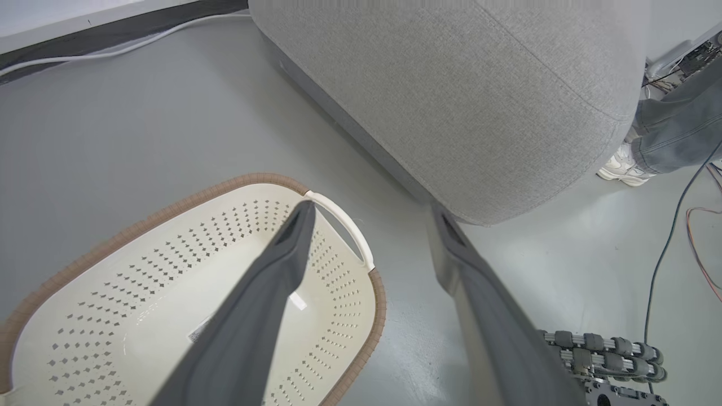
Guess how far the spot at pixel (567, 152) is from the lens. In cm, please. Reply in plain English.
The camera sees the spot at pixel (567, 152) at a depth of 26.1 cm.
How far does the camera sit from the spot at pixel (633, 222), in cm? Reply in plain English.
Relative to the camera, the spot at pixel (633, 222) sits at a depth of 67.4 cm.
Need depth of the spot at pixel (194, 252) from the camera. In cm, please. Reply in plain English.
The distance from the camera to the spot at pixel (194, 252) is 29.5 cm.
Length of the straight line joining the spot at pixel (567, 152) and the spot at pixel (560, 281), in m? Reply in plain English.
The estimated distance from the spot at pixel (560, 281) to the spot at pixel (567, 152) is 0.378 m.
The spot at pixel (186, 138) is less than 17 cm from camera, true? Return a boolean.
False
